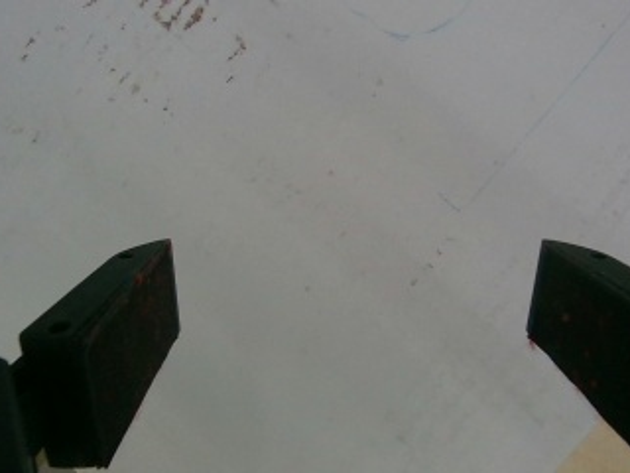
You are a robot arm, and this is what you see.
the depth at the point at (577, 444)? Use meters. 0.217 m
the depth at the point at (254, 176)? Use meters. 0.242 m
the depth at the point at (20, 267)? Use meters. 0.249 m
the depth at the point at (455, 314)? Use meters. 0.227 m
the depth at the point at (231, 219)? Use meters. 0.241 m
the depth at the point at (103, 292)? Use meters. 0.073 m
